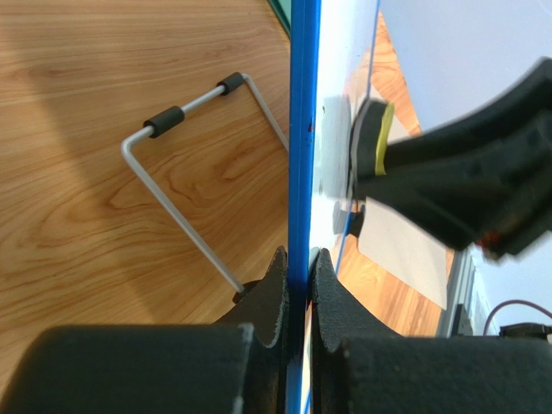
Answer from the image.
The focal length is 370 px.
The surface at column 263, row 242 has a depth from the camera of 281 millimetres.
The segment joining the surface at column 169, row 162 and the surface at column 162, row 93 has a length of 44 millimetres.
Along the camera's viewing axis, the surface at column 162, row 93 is 237 millimetres out.
